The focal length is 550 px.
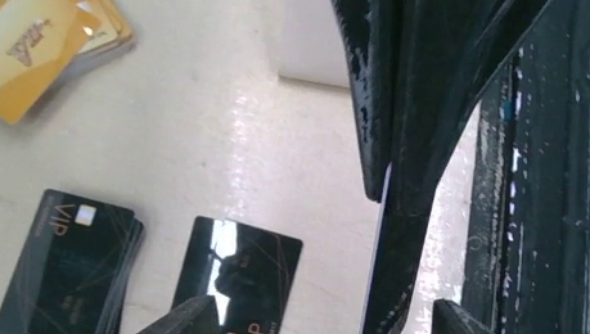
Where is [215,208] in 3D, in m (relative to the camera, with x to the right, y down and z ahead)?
(-0.051, 0.028, 0.365)

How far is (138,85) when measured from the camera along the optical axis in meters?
0.388

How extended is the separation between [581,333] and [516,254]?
7.0 centimetres

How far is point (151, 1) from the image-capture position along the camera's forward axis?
0.408 meters

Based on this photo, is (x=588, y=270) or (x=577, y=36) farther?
(x=577, y=36)

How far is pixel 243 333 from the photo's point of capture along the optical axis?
340mm

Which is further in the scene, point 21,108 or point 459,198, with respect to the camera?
point 459,198

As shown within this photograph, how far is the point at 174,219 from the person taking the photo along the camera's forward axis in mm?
361

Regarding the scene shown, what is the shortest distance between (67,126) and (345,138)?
0.181m

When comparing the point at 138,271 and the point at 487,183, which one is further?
the point at 487,183

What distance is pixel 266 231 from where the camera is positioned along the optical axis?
36.2cm

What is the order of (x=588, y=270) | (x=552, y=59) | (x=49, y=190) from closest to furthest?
(x=49, y=190) < (x=588, y=270) < (x=552, y=59)

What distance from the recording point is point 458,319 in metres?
0.117

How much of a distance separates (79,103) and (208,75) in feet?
0.281

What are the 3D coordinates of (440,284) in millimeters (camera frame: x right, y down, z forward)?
(99, 80, 361)

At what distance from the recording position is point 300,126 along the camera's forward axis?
388 millimetres

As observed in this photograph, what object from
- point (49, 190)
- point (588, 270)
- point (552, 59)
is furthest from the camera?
point (552, 59)

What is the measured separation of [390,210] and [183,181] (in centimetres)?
26.6

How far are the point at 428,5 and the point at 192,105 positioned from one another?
12.25 inches

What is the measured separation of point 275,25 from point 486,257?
0.223 m

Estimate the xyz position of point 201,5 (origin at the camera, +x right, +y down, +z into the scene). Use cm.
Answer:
(-6.5, -11.2, 41.0)

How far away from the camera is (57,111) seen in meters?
0.378

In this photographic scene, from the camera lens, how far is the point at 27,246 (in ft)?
1.079
